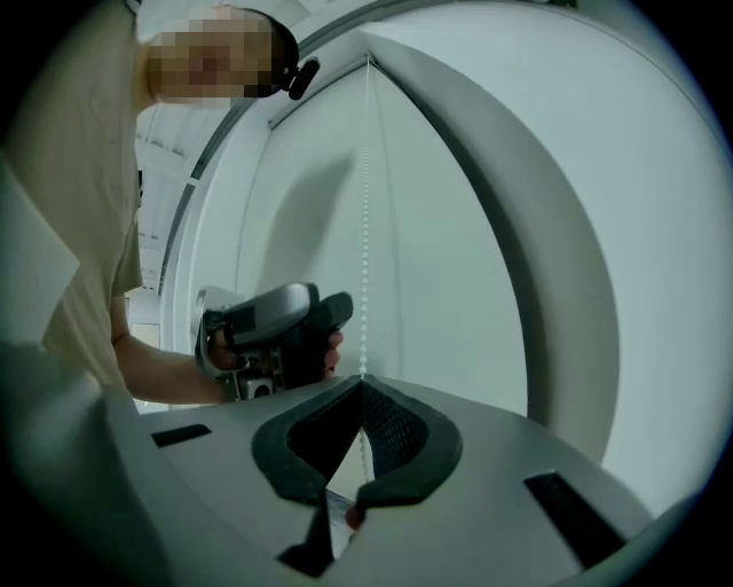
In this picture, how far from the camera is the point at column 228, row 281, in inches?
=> The depth is 21.3 in.
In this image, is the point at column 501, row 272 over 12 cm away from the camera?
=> Yes.
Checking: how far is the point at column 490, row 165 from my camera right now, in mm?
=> The point at column 490, row 165 sits about 170 mm away.
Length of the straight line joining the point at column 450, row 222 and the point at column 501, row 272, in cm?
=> Straight line: 9.3 cm.
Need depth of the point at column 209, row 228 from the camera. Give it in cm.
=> Its depth is about 49.1 cm.
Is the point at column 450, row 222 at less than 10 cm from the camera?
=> No.
